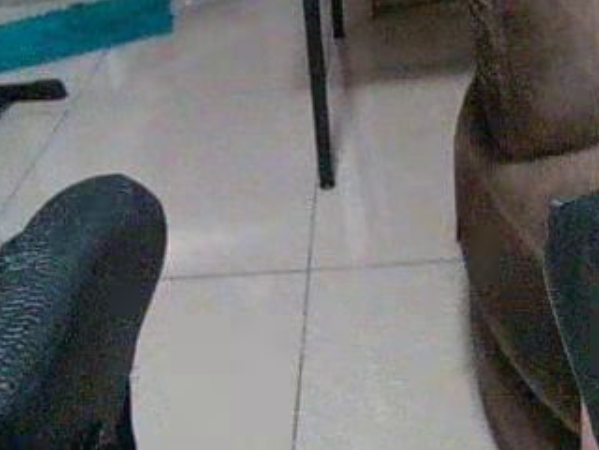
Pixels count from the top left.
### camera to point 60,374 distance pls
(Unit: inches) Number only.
2.6

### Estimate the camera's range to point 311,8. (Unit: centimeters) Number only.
101.6

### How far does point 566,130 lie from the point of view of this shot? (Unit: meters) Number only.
0.565

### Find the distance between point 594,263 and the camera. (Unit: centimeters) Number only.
8.7

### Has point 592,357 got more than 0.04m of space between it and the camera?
yes

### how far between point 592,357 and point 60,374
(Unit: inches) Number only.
2.4

